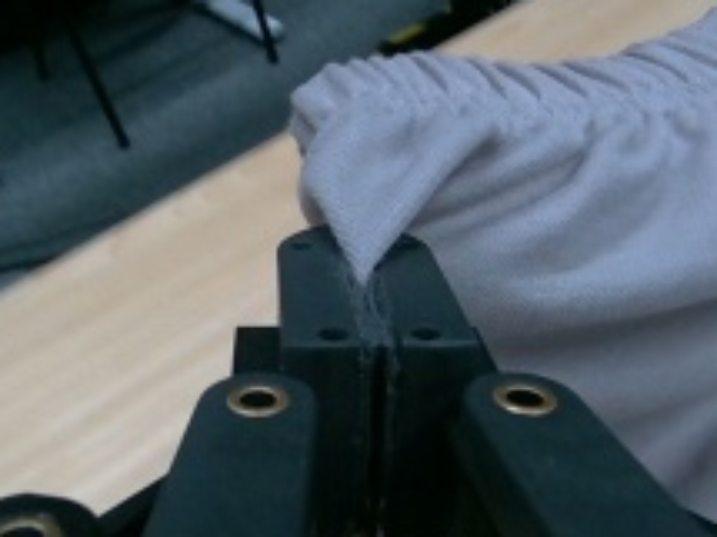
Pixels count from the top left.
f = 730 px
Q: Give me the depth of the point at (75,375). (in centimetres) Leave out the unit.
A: 33.5
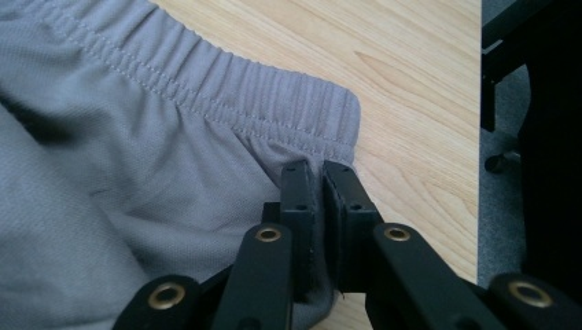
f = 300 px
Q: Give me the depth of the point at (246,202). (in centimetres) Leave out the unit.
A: 9.1
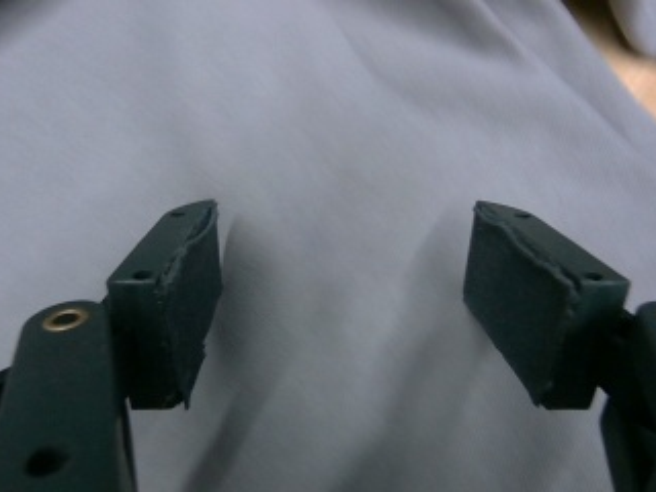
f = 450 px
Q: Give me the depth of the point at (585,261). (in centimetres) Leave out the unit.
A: 8.0
